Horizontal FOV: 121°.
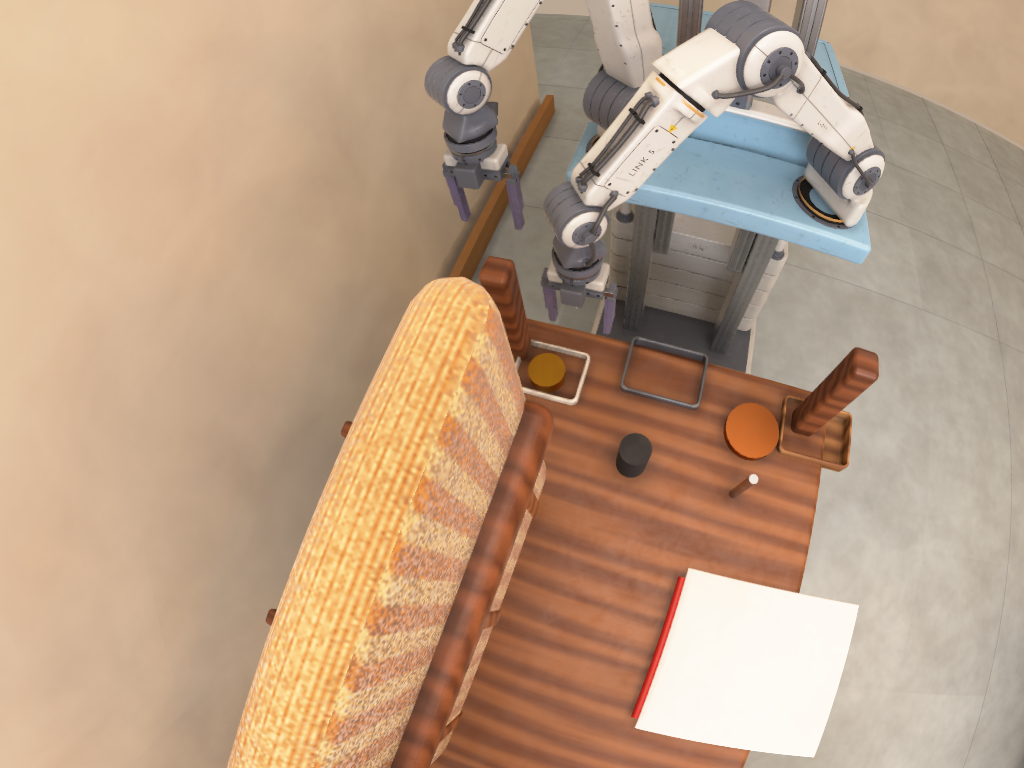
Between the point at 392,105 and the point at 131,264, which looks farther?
the point at 392,105

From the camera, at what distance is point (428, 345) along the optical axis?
308mm

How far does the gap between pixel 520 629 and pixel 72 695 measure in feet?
3.382

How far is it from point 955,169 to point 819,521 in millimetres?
2687

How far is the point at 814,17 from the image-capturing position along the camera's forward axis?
19.71 inches

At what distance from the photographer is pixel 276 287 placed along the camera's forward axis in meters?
1.085

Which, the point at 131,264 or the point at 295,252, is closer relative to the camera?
the point at 131,264

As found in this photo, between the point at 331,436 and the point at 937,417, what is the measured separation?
2356 millimetres

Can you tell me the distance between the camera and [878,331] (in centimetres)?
166.5

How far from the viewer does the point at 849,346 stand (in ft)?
5.450

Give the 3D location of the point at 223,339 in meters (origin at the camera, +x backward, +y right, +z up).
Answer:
(-0.960, -0.653, 0.101)

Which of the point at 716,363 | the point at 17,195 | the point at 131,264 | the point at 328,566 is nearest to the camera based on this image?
the point at 328,566

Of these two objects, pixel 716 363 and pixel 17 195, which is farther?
pixel 716 363

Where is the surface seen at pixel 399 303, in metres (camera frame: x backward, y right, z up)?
(-1.686, -0.402, 0.288)

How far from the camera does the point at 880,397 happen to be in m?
1.553

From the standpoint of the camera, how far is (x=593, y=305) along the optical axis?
1.898 m

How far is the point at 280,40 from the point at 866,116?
10.994ft

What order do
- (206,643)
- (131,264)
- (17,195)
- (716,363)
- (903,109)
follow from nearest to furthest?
1. (17,195)
2. (131,264)
3. (206,643)
4. (716,363)
5. (903,109)

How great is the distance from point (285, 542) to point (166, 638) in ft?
1.670

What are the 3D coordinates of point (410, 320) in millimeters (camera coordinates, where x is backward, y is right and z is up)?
(-321, -69, 43)

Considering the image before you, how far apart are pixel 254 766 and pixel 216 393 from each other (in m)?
0.956

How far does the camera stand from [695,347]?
4.994 feet

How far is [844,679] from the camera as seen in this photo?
1.168 meters
